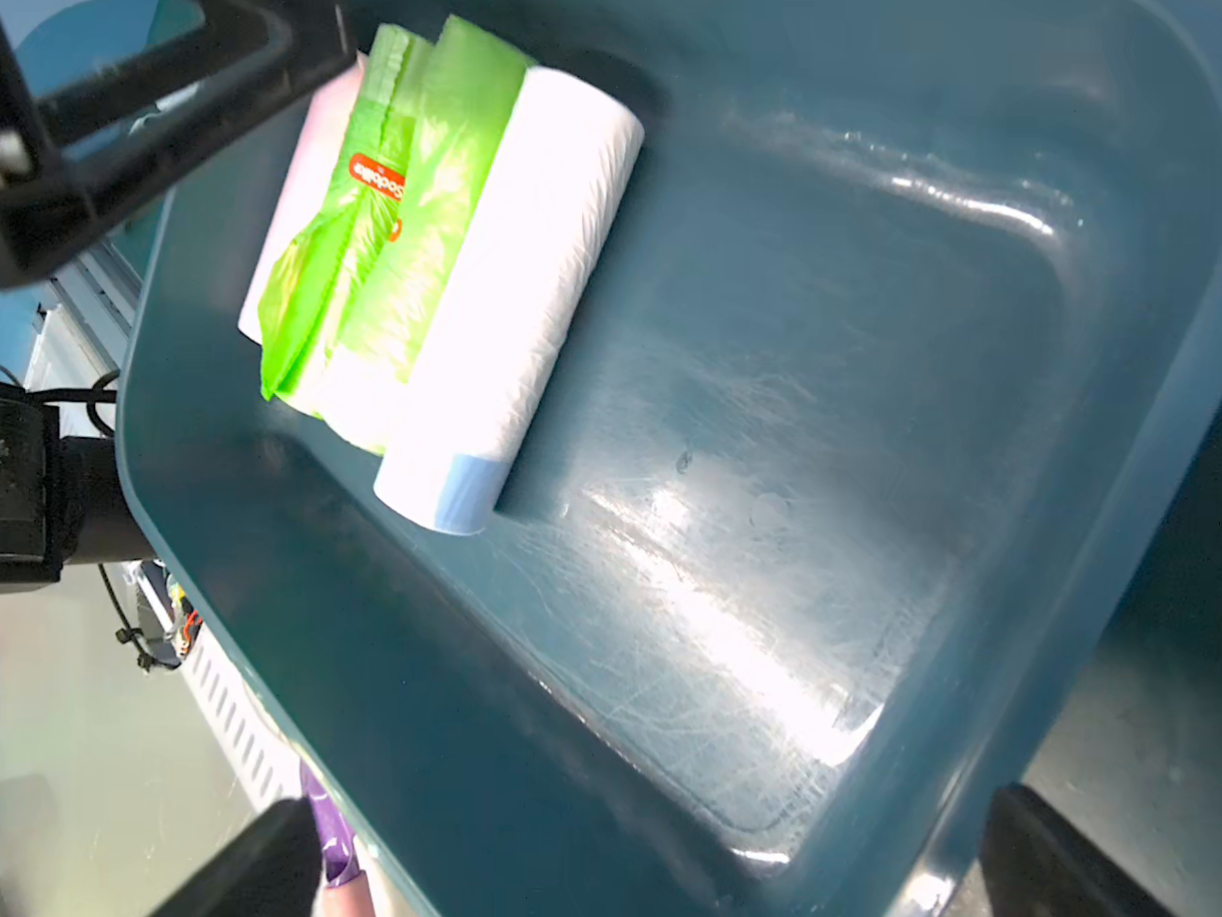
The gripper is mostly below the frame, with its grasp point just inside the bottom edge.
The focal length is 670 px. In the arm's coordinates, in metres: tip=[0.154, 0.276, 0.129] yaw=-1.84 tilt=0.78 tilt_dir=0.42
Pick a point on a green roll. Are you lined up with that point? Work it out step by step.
Green roll: pixel (472, 77)
Going straight down, the gripper lands at: (858, 700)
Gap right in the image ≈ -0.114 m
Gap up in the image ≈ 0.192 m
Image right, in the arm's axes = (cos(yaw), sin(yaw)) = (cos(-1.84), sin(-1.84)) = (-0.266, -0.964)
Image up, in the arm's axes = (-sin(yaw), cos(yaw)) = (0.964, -0.266)
Move = gap right × image right + gap up × image up = -0.114 × (-0.266, -0.964) + 0.192 × (0.964, -0.266) = (0.215, 0.059) m
Goal = tip + move = (0.154, 0.276) + (0.215, 0.059) = (0.369, 0.335) m
Length of the move = √(0.215² + 0.059²) = 0.223 m
Lined up (within 0.02 m)? 0.223 ≥ 0.02, so no
